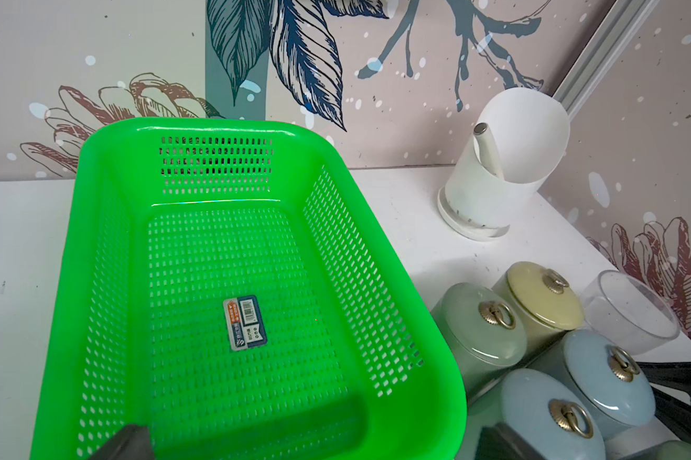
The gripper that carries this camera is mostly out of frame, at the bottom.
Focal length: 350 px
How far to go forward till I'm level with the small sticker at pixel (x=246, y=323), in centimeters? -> 21.6
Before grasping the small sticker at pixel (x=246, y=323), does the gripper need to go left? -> Yes.
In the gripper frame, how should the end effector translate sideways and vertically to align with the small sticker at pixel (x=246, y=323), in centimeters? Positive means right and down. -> -6.9, 14.3
